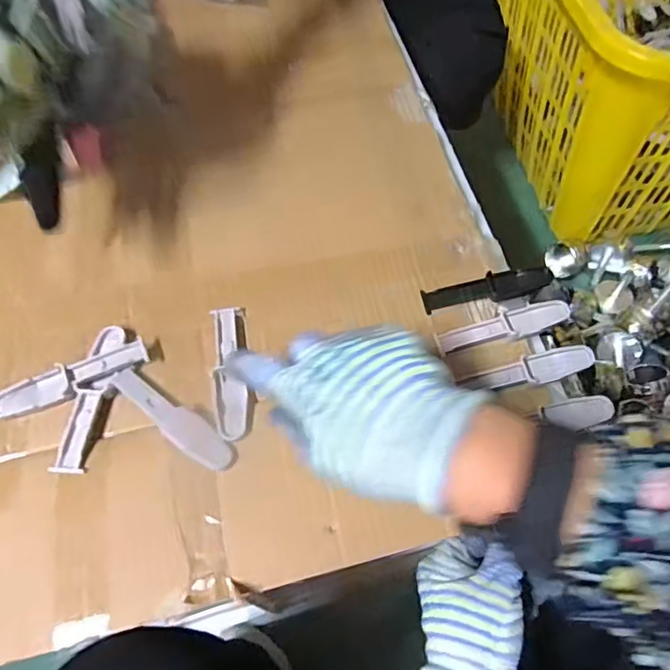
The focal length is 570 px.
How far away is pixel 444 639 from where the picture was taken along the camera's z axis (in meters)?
0.334

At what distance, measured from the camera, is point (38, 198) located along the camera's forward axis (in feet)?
1.425

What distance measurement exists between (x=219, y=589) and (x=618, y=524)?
0.234 metres

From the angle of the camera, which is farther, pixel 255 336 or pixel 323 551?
pixel 255 336

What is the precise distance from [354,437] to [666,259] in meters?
0.819

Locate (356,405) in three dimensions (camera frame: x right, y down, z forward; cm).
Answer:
(1.2, 3.5, 28.2)

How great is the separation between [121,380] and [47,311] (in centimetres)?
9.2

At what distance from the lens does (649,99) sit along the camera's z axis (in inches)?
25.63

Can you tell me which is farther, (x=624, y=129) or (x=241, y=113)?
(x=624, y=129)

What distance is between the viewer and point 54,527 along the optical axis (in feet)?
1.239

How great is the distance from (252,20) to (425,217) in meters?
0.334

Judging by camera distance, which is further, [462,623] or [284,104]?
[284,104]

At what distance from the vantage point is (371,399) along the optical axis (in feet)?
0.929

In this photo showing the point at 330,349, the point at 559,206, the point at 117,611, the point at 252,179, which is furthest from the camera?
the point at 559,206

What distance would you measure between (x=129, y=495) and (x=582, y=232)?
2.625ft

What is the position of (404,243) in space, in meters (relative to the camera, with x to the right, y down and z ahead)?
(0.060, -0.075, 0.467)

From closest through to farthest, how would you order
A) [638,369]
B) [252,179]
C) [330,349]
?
[330,349] < [252,179] < [638,369]

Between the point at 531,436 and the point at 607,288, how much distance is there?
2.281 ft

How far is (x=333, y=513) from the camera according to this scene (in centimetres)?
36.8

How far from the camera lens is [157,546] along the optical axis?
36.5 centimetres

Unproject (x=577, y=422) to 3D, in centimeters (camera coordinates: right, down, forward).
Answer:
(16.8, 6.0, 37.4)

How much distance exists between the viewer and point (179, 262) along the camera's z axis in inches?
18.93

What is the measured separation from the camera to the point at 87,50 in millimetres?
380
